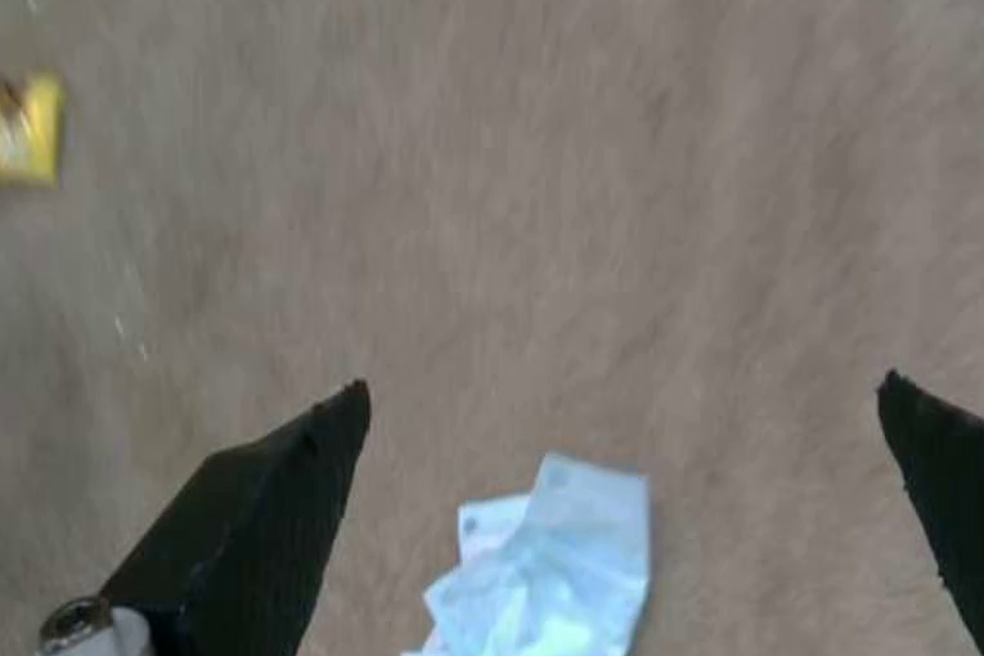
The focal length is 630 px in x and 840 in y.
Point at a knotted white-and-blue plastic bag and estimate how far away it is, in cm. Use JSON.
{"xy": [535, 612], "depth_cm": 29.8}
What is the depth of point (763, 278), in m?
0.313
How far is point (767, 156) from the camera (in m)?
0.319
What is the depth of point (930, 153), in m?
0.304
